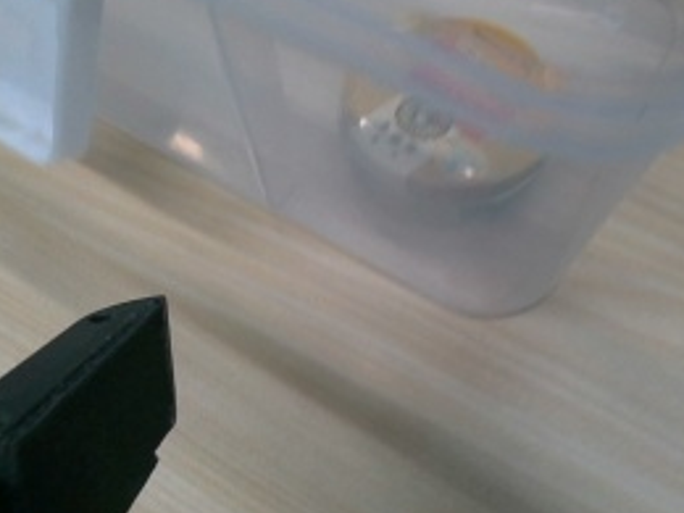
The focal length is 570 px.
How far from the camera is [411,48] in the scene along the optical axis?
8.96 inches

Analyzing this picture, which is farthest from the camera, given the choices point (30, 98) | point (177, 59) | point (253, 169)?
point (177, 59)

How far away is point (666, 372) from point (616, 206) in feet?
0.19

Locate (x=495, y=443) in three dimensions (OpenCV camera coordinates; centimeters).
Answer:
(4.4, 5.3, 15.9)

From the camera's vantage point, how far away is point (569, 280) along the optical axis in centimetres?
18.1

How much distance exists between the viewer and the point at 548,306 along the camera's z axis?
0.18 meters

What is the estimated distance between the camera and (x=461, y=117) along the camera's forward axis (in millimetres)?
212

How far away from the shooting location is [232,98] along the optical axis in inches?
8.65

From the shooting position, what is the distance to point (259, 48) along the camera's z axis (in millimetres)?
231

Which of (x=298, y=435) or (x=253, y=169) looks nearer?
(x=298, y=435)

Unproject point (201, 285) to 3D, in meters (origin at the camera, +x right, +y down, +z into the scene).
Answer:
(-0.044, 0.009, 0.185)

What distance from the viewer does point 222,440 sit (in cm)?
16.3

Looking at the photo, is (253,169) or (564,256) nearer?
(564,256)

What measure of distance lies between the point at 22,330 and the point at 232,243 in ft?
0.23

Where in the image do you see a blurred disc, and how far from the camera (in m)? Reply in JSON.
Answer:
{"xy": [440, 119], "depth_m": 0.212}

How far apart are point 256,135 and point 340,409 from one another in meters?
0.10

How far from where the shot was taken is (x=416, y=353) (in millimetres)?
172

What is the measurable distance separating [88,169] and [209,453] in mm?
110
